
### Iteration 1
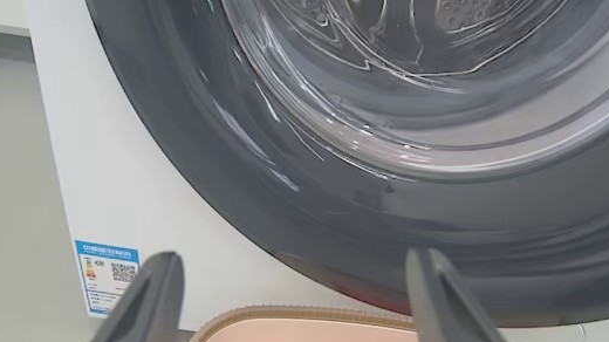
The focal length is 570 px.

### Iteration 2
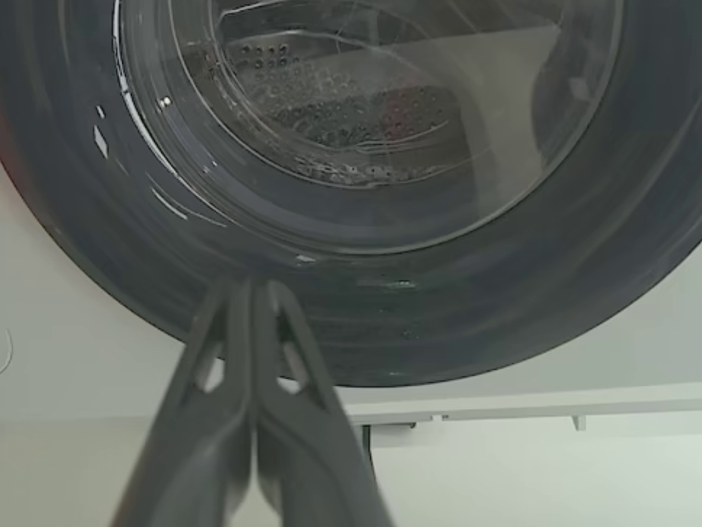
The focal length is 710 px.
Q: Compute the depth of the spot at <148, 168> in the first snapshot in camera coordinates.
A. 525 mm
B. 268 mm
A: A
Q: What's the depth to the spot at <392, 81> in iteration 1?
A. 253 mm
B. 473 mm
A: B
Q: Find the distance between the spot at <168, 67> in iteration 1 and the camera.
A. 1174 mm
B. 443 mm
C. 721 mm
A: B
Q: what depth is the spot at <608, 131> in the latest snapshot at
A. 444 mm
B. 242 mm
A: A
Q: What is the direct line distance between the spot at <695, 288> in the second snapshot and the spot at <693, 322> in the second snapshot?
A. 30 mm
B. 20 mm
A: A
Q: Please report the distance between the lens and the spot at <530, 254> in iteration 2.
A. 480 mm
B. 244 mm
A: A
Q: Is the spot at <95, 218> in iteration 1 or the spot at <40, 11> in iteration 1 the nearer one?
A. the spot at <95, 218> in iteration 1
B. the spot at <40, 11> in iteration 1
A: B
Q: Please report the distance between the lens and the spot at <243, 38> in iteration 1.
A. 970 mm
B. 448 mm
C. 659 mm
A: B
